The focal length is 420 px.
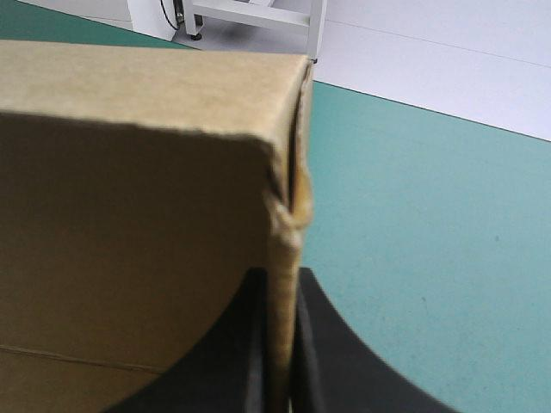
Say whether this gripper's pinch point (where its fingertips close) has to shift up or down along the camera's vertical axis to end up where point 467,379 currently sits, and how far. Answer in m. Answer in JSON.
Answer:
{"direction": "down", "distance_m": 0.089}

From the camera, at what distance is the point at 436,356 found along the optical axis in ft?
0.905

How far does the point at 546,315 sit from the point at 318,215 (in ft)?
0.567

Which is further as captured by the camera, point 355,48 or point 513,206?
point 355,48

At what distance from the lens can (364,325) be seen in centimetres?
28.7

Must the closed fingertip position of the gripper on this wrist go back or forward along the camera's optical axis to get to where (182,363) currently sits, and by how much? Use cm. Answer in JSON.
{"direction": "back", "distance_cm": 4.9}

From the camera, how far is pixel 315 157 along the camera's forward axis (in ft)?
1.270

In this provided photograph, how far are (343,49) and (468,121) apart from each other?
980 mm

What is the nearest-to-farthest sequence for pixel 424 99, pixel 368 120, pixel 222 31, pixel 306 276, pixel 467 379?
1. pixel 306 276
2. pixel 467 379
3. pixel 368 120
4. pixel 424 99
5. pixel 222 31

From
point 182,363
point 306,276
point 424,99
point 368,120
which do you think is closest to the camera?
point 182,363

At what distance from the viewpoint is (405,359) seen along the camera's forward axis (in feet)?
0.899

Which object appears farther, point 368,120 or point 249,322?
point 368,120

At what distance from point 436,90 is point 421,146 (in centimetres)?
90.0

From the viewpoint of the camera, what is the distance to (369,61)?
129.7 centimetres

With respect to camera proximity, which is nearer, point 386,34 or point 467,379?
point 467,379

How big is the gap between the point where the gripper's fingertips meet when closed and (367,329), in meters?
0.185

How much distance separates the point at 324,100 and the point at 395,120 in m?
0.075

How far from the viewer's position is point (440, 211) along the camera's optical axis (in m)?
0.354

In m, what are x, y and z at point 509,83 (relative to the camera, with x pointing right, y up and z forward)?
(0.680, 0.300, 1.243)

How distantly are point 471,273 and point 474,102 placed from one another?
39.34 inches

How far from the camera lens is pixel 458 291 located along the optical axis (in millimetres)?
307

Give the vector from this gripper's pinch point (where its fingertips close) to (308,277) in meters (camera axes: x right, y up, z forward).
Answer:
(0.008, 0.008, -0.009)

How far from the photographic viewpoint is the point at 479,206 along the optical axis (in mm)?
359

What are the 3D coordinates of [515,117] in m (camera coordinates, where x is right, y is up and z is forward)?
(0.643, 0.184, 1.145)

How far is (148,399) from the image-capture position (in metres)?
0.061

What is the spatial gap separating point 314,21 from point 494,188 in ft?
3.282

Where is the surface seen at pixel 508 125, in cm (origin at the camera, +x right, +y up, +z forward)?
(61.3, 16.1, 112.4)
